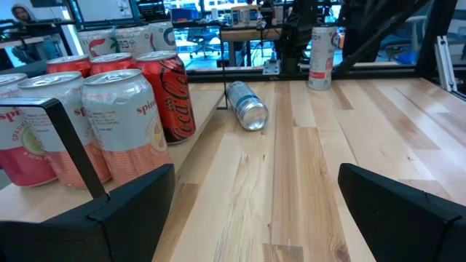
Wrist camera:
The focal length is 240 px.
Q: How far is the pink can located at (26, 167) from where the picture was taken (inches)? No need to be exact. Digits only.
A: 10
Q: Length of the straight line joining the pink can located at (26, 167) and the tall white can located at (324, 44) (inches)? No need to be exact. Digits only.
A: 24
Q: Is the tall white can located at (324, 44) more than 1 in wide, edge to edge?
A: yes
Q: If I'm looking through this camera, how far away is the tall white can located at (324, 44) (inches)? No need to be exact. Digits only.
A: 23
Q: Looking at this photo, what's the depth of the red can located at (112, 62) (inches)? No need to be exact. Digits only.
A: 12
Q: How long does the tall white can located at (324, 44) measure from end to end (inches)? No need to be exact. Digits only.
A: 6
